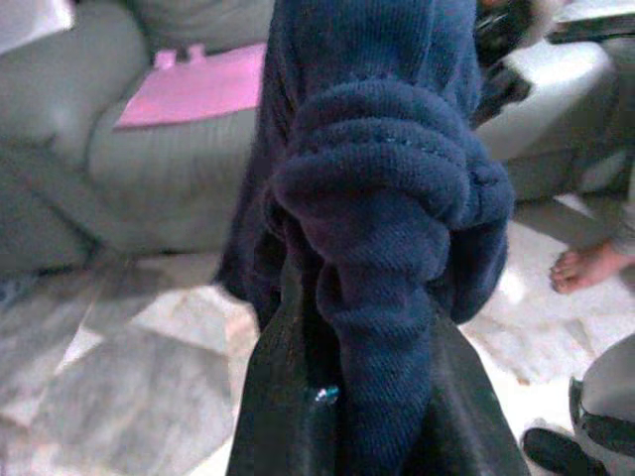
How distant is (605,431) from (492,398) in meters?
0.495

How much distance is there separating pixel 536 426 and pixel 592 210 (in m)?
0.599

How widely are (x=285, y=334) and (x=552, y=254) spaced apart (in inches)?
42.53

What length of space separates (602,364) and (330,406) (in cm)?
46.2

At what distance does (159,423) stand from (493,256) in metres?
0.962

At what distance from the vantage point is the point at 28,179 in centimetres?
89.0

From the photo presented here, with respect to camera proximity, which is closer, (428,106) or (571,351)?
(428,106)

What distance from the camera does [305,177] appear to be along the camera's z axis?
63mm

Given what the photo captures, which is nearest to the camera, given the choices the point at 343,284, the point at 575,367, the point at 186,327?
the point at 343,284

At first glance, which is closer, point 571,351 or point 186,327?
point 571,351

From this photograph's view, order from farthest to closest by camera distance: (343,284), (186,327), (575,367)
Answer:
1. (186,327)
2. (575,367)
3. (343,284)

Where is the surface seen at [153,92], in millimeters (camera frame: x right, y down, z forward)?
(-396, -344, 949)

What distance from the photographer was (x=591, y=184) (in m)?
1.002

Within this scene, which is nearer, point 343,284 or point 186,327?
point 343,284

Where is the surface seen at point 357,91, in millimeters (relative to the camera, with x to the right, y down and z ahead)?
(6, -23, 64)

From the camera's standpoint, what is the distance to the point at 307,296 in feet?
0.230

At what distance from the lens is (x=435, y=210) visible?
2.36 inches

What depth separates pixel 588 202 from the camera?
1060 mm

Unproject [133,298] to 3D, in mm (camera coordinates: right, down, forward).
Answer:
(-509, 166, 1094)

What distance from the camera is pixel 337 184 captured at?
0.061 meters

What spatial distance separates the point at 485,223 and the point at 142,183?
0.880 metres

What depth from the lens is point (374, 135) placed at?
5.9 centimetres

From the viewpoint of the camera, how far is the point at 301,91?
81mm
